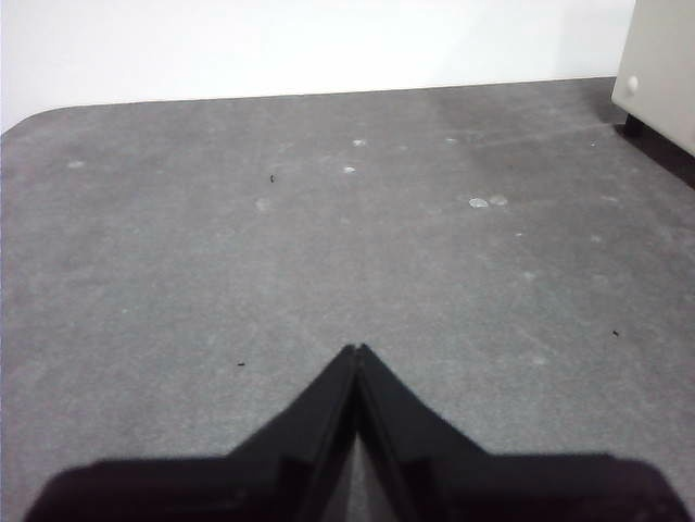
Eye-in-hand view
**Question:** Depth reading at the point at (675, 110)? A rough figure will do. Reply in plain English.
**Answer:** The range from the camera to the point at (675, 110) is 443 mm.

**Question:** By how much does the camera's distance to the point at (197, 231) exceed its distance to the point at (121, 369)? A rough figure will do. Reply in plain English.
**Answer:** The extra depth of the point at (197, 231) over the point at (121, 369) is 120 mm.

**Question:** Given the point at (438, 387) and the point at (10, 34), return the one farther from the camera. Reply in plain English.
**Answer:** Of the point at (438, 387) and the point at (10, 34), the camera is farther from the point at (10, 34).

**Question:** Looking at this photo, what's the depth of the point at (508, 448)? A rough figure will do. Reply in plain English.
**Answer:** From the look of it, the point at (508, 448) is 232 mm from the camera.

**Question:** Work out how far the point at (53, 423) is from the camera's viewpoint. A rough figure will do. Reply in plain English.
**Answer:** The image puts the point at (53, 423) at a depth of 251 mm.

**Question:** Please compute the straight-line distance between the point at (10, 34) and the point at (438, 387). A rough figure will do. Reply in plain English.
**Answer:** The point at (438, 387) lies at a distance from the point at (10, 34) of about 689 mm.

